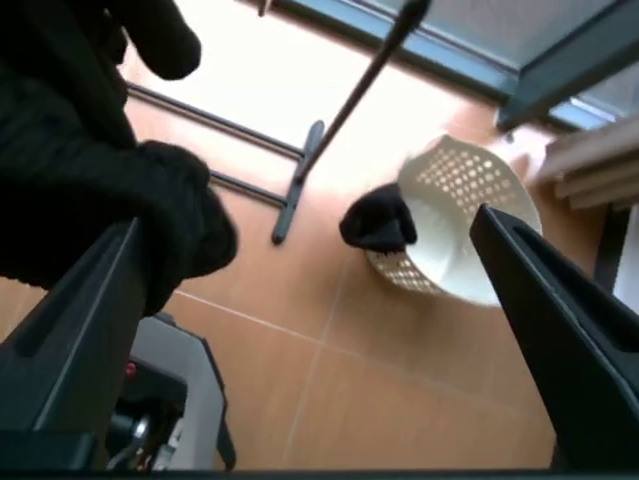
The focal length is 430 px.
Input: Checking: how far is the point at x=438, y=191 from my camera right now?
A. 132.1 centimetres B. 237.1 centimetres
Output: A
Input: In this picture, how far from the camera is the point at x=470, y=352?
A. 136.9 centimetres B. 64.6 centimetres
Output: A
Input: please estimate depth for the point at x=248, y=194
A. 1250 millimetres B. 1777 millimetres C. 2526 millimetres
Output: A
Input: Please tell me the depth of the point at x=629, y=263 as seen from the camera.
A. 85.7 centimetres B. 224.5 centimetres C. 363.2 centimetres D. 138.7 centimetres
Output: D
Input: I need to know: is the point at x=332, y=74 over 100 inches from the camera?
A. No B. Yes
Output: A
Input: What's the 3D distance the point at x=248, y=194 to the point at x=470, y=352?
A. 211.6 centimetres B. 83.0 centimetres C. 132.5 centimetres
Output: B
